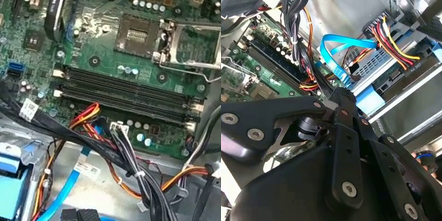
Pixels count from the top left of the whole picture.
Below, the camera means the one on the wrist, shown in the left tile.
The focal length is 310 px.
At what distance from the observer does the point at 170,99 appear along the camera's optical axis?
0.341 m

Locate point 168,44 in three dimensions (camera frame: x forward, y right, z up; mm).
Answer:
(343, 61, 71)

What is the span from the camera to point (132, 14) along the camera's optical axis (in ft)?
1.133

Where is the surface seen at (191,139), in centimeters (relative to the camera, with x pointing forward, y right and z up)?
(34.8, 8.5, -3.0)

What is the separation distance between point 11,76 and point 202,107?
0.668 feet

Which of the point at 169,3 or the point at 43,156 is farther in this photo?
the point at 169,3

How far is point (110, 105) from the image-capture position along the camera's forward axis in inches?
12.98

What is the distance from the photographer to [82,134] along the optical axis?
0.275 metres

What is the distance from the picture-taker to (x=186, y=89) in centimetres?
35.1

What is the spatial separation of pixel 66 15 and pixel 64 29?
0.67 inches

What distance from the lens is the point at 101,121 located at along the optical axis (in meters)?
0.304

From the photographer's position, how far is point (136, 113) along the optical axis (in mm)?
339

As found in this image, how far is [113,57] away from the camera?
1.125 ft

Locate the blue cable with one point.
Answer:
[55, 202]

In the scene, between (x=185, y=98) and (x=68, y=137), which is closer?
(x=68, y=137)

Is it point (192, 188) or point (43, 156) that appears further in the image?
point (192, 188)

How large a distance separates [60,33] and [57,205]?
0.548 feet

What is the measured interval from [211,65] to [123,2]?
0.377 ft
